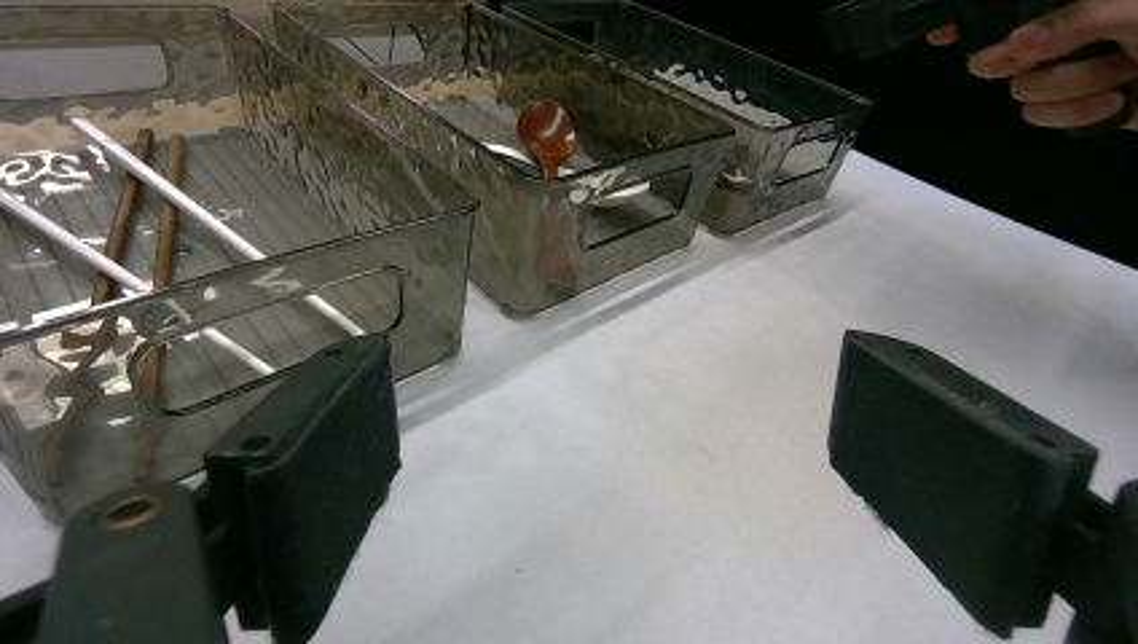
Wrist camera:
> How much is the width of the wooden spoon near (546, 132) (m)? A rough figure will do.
around 0.03m
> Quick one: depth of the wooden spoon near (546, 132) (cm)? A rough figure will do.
around 38cm
